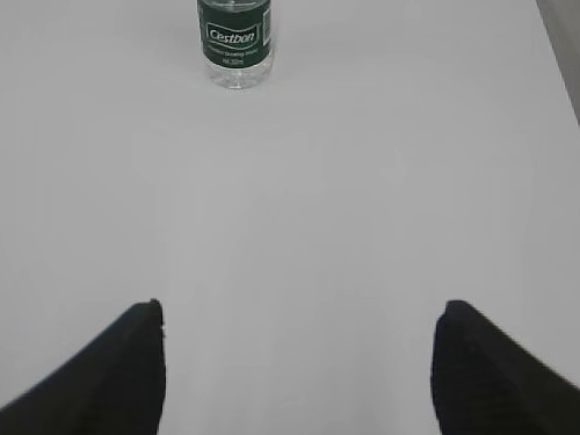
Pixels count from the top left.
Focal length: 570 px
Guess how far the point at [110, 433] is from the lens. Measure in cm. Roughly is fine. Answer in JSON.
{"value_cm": 9}
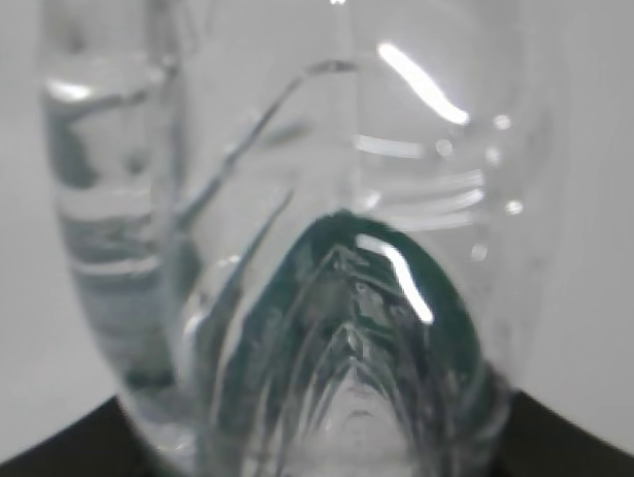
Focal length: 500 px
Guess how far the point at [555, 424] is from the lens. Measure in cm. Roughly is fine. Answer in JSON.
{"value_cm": 7}
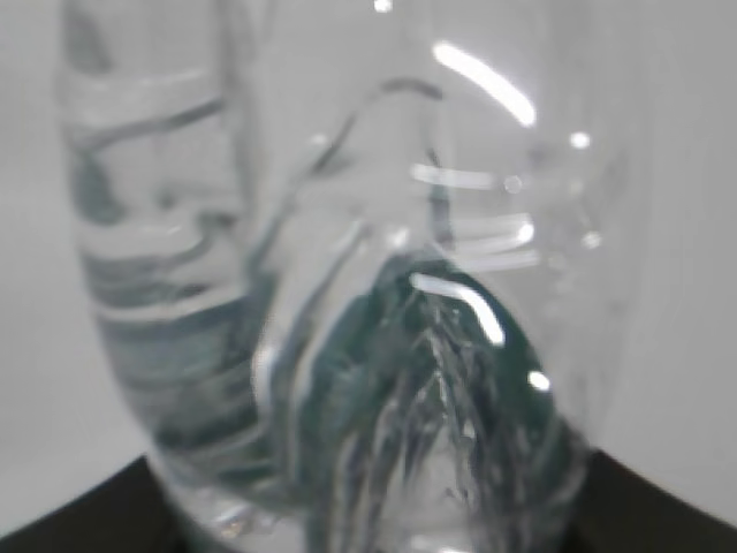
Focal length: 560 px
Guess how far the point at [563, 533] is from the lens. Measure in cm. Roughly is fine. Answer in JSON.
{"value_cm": 6}
